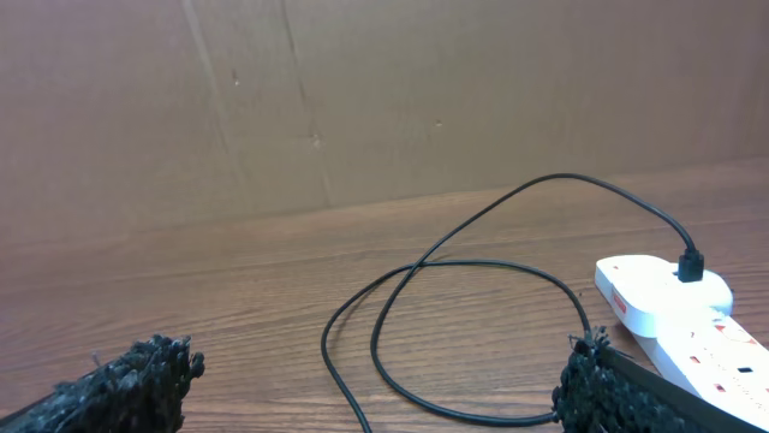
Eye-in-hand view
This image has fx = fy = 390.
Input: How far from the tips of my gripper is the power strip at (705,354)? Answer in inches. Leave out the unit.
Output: 11.0
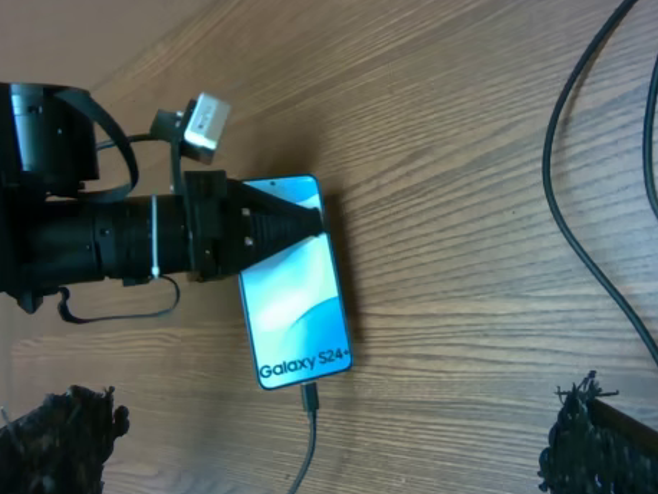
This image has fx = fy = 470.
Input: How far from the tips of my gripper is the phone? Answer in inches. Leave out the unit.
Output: 10.4
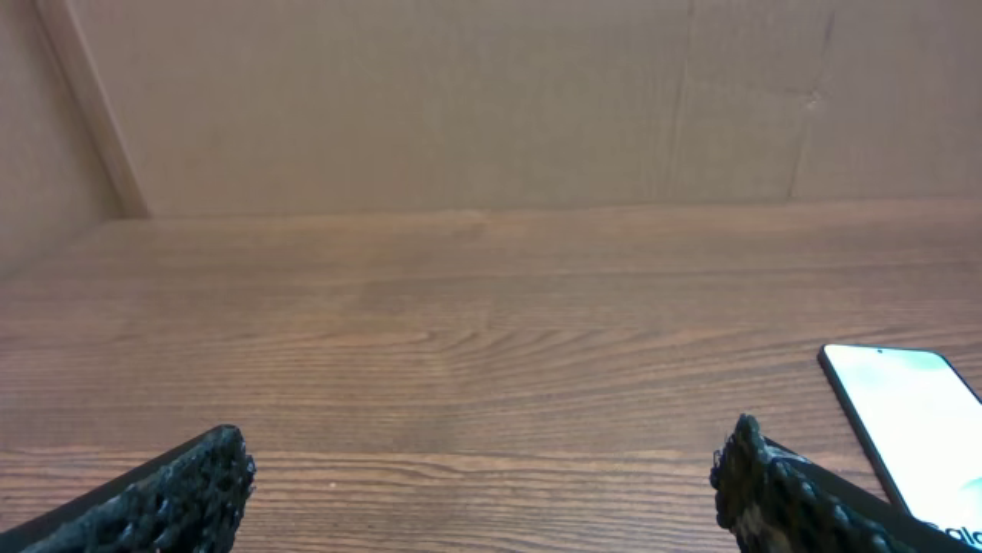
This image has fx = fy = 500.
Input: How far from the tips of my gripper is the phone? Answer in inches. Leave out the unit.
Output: 13.3
